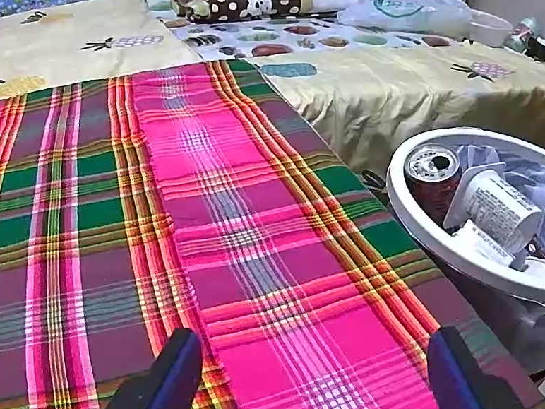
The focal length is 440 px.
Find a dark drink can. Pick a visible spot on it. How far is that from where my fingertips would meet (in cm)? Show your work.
Where the fingertips would meet: at (312, 335), depth: about 13.1 cm
Dark drink can: at (430, 167), depth: about 35.3 cm
Forward = object depth - fingertip depth = 35.3 - 13.1 = 22.2 cm
Right of the fingertips: about 9.9 cm
Down from the fingertips: about -8.1 cm
Distance = sqrt(forward^2 + right^2 + down^2) = sqrt(22.2^2 + 9.9^2 + (-8.1)^2) = 25.6 cm
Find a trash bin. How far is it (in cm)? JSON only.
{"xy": [536, 316], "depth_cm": 27.9}
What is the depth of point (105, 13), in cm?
107.4
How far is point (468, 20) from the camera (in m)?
1.086
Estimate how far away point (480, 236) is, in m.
0.316
